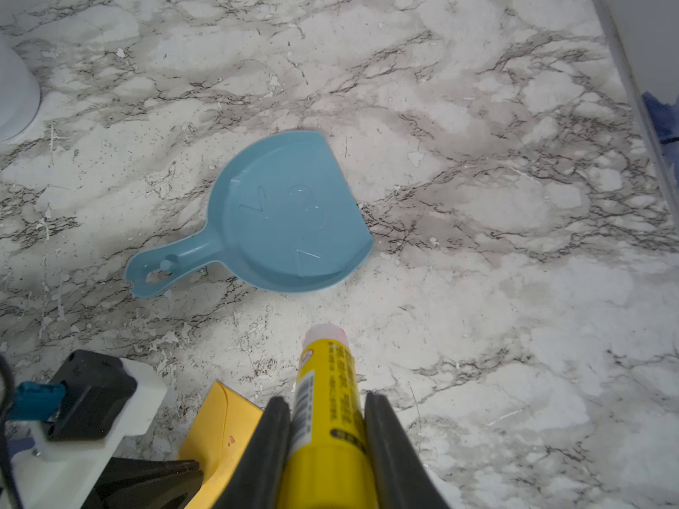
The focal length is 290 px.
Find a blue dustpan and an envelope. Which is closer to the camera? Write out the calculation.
Blue dustpan: pixel (285, 215), depth ≈ 27.3 cm
Envelope: pixel (220, 423), depth ≈ 24.3 cm
Depths: 24.3 < 27.3
Answer: envelope
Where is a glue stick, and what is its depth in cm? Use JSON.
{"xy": [327, 387], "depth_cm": 8.3}
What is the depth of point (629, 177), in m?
0.265
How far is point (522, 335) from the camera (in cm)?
24.4
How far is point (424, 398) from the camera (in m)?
0.239
